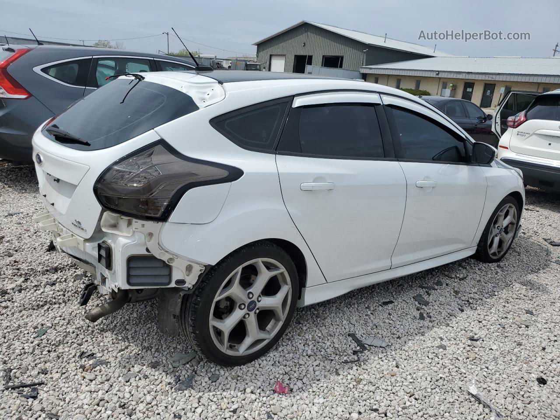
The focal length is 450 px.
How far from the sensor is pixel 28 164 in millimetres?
5895

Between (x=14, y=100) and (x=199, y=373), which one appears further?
(x=14, y=100)

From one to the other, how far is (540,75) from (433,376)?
27.0m

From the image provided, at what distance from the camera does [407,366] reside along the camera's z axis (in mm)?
2928

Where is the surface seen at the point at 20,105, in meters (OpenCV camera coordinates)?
(-3.12, -1.25, 5.36)

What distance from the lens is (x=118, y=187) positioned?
2.20m

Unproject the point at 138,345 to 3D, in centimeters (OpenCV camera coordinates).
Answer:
(-92, 88, 289)

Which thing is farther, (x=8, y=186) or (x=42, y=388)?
(x=8, y=186)

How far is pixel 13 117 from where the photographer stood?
5340 millimetres

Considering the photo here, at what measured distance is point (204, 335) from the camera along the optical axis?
98.6 inches

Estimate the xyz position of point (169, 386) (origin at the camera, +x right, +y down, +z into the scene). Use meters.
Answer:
(-0.64, 1.02, 2.57)

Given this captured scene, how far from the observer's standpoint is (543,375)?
2.95 metres

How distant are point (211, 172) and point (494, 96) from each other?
98.9ft

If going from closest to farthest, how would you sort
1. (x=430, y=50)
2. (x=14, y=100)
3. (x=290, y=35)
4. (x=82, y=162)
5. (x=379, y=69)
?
(x=82, y=162) → (x=14, y=100) → (x=379, y=69) → (x=290, y=35) → (x=430, y=50)

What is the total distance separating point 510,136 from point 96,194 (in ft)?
23.5

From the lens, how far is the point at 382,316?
351 cm

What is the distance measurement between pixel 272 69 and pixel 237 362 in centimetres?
4349

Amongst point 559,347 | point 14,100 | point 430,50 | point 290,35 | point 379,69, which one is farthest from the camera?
point 430,50

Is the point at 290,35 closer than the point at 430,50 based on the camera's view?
Yes

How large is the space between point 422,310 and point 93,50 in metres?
5.33

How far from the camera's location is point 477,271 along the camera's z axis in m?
4.49

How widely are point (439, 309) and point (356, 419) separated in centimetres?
157

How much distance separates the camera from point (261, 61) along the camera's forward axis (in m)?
46.4
